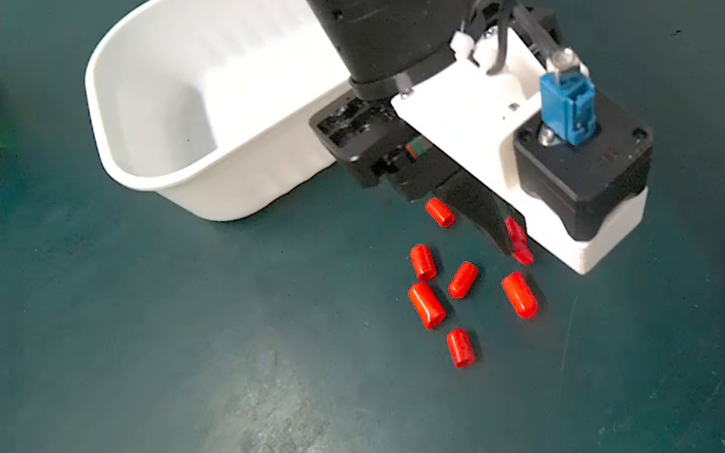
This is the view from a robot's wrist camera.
Guess how far point <418, 28> is from the lens. Tell me briefly.
It's 0.191 m away.

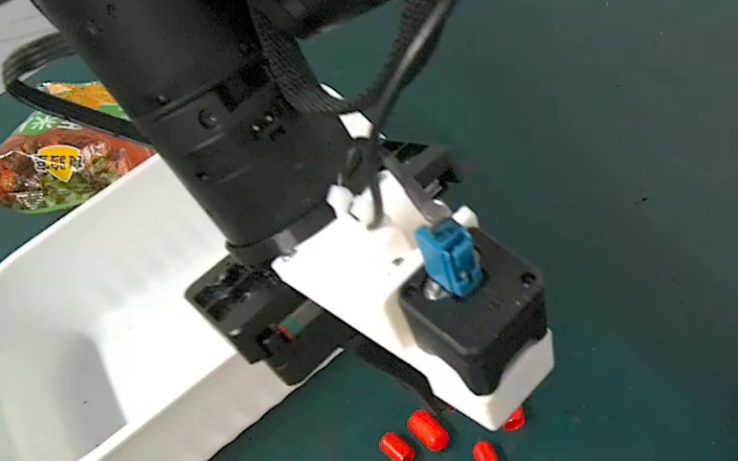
Guess how far point <563, 459> is from the lens. Tell me briefly.
It's 0.305 m away.

